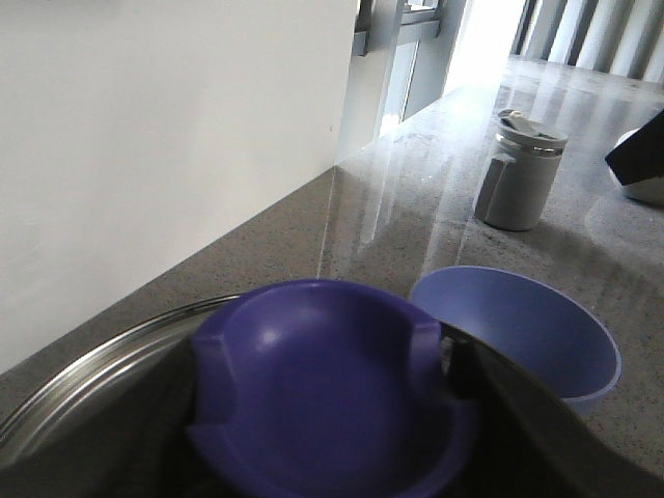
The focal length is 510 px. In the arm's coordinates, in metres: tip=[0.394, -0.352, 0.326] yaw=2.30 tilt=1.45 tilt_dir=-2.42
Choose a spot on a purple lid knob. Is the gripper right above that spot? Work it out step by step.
Purple lid knob: at (332, 375)
Where the gripper would land: (330, 373)
Offset right in the image ≈ 0.000 m
Offset up in the image ≈ -0.006 m
Image right, in the arm's axes = (cos(yaw), sin(yaw)) = (cos(2.30), sin(2.30)) = (-0.666, 0.746)
Image up, in the arm's axes = (-sin(yaw), cos(yaw)) = (-0.746, -0.666)
Move = offset right * image right + offset up * image up = 0.000 * (-0.666, 0.746) + (-0.006) * (-0.746, -0.666) = (0.004, 0.004) m
Target = tip + move = (0.394, -0.352) + (0.004, 0.004) = (0.398, -0.348) m
Distance to move = sqrt(0.004^2 + 0.004^2) = 0.006 m
Lined up (within 0.02 m)? 0.006 < 0.02, so yes
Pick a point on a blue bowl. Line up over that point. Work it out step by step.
Blue bowl: at (529, 321)
Where the gripper would land: (330, 373)
Offset right in the image ≈ 0.190 m
Offset up in the image ≈ 0.262 m
Image right, in the arm's axes = (cos(yaw), sin(yaw)) = (cos(2.30), sin(2.30)) = (-0.666, 0.746)
Image up, in the arm's axes = (-sin(yaw), cos(yaw)) = (-0.746, -0.666)
Move = offset right * image right + offset up * image up = 0.190 * (-0.666, 0.746) + 0.262 * (-0.746, -0.666) = (-0.322, -0.033) m
Target = tip + move = (0.394, -0.352) + (-0.322, -0.033) = (0.072, -0.385) m
Distance to move = sqrt((-0.322)^2 + (-0.033)^2) = 0.324 m
Lined up before moving (within 0.02 m)? 0.324 >= 0.02, so no
